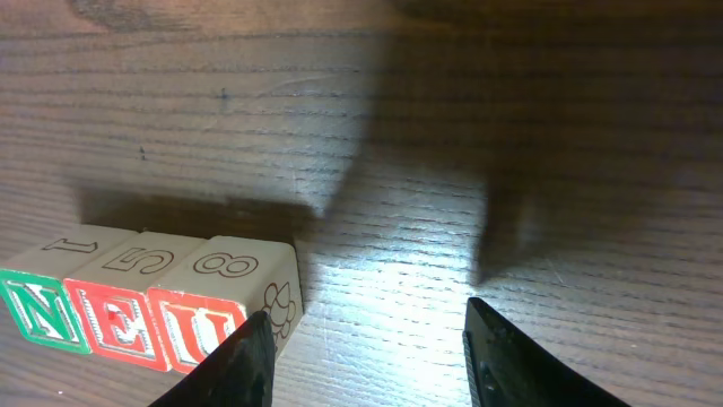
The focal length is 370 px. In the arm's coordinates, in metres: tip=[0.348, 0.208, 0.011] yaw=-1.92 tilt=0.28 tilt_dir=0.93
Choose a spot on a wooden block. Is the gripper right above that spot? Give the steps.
Wooden block: at (34, 271)
Spot straight below the gripper: (376, 291)
Offset right in the image ≈ -0.099 m
Offset up in the image ≈ 0.008 m
Image right, in the arm's axes = (cos(yaw), sin(yaw)) = (cos(-1.92), sin(-1.92)) = (-0.342, -0.940)
Image up, in the arm's axes = (-sin(yaw), cos(yaw)) = (0.940, -0.342)
Move = offset right · image right + offset up · image up = -0.099 · (-0.342, -0.940) + 0.008 · (0.940, -0.342) = (0.041, 0.090) m
Target = tip + move = (0.348, 0.208) + (0.041, 0.090) = (0.389, 0.298) m
Length of the move = √(0.041² + 0.090²) = 0.099 m
Lined up (within 0.02 m)? 0.099 ≥ 0.02, so no
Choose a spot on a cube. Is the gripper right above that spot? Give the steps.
Cube: at (106, 286)
Spot straight below the gripper: (376, 291)
Offset right in the image ≈ -0.071 m
Offset up in the image ≈ 0.007 m
Image right, in the arm's axes = (cos(yaw), sin(yaw)) = (cos(-1.92), sin(-1.92)) = (-0.342, -0.940)
Image up, in the arm's axes = (-sin(yaw), cos(yaw)) = (0.940, -0.342)
Move = offset right · image right + offset up · image up = -0.071 · (-0.342, -0.940) + 0.007 · (0.940, -0.342) = (0.031, 0.064) m
Target = tip + move = (0.348, 0.208) + (0.031, 0.064) = (0.379, 0.272) m
Length of the move = √(0.031² + 0.064²) = 0.071 m
Lined up (within 0.02 m)? 0.071 ≥ 0.02, so no
